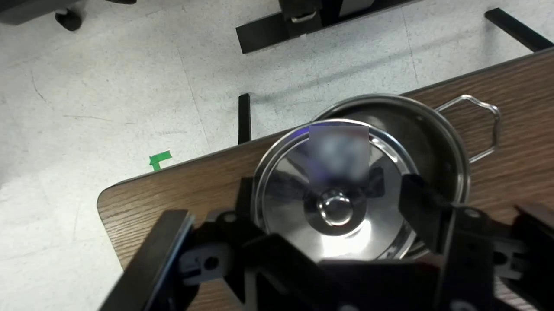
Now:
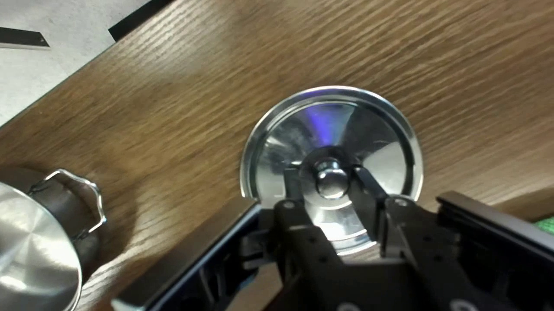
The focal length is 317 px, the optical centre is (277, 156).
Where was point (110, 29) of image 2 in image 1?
[236, 28]
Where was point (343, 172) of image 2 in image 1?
moved
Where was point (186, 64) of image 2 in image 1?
out of view
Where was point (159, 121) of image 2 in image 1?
[543, 136]
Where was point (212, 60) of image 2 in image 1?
out of view
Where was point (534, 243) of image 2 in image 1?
on the gripper
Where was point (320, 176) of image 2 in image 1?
moved
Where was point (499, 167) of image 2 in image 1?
out of view
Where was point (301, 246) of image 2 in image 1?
on the gripper
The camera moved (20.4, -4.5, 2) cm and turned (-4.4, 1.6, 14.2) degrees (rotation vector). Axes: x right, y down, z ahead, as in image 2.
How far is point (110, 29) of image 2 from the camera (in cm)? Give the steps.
In image 1: (236, 28)
Lens distortion: small
Without the rotation = (236, 28) rotated by (4.4, -1.6, -14.2) degrees = (191, 14)
Parallax in x = 191 - 110 = 81 px
Pixels from centre = 191 - 277 = -86 px
Depth = (focal length * move right - pixels from centre * move ahead) / parallax = (317 * 20.4 - (-86) * 2) / 81 = (6466.8 - (-172)) / 81 = 6638.8 / 81 = 82.0 cm
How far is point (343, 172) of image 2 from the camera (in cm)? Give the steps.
In image 1: it moved, so can't triangulate
Depth: about 15.8 cm
